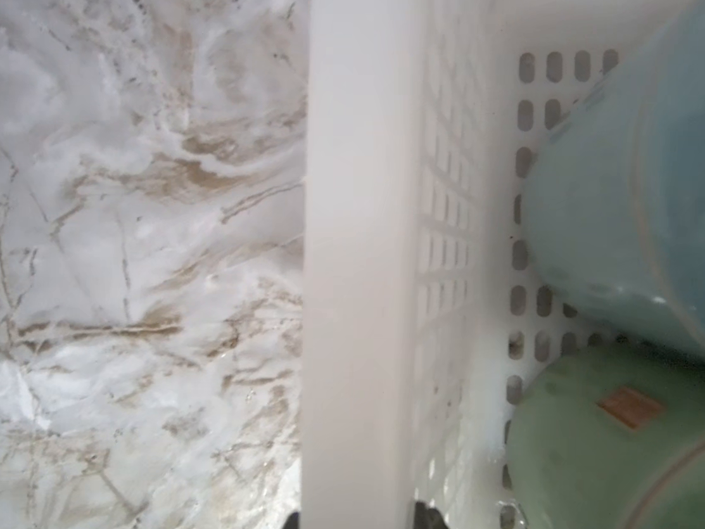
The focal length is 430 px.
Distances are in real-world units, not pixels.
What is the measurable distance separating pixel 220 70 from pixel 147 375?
0.400ft

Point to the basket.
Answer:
(358, 176)

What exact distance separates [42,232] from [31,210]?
1.0 cm

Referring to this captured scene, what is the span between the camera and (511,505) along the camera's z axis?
0.525 feet

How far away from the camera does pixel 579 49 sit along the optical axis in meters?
0.154

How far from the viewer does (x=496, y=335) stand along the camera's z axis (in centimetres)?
16.2

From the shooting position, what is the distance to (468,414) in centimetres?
15.7

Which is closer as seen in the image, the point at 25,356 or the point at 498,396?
the point at 498,396

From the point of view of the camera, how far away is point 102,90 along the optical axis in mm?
185

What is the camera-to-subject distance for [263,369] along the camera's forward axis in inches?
6.89

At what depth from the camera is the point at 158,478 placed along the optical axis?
0.598 feet

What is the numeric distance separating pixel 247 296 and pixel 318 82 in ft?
0.399

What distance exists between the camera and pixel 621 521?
3.04 inches

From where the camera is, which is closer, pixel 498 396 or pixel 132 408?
pixel 498 396

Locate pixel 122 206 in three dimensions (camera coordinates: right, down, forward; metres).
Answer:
(-0.096, -0.022, 0.184)

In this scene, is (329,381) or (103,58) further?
(103,58)

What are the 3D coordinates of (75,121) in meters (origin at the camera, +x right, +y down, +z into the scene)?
(-0.117, -0.056, 0.188)

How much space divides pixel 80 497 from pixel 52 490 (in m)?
0.015
